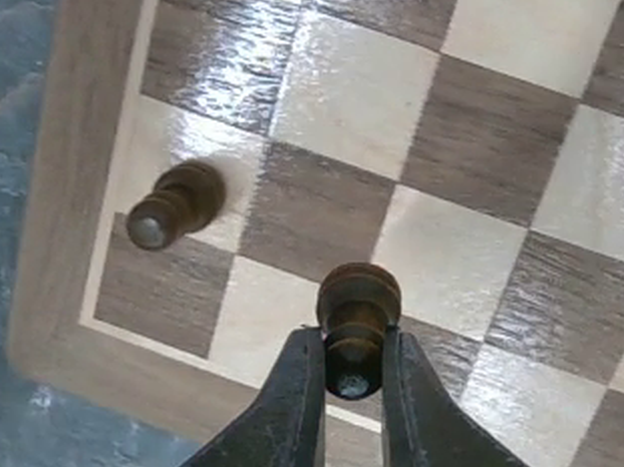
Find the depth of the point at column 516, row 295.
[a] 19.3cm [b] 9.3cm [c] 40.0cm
a
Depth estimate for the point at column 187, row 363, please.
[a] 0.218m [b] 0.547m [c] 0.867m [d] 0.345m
a
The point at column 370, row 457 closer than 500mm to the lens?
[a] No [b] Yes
b
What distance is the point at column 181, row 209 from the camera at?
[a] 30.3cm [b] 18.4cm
b
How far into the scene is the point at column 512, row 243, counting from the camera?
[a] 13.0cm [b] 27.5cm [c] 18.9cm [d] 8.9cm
c
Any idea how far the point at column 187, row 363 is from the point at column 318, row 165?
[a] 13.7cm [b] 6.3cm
b
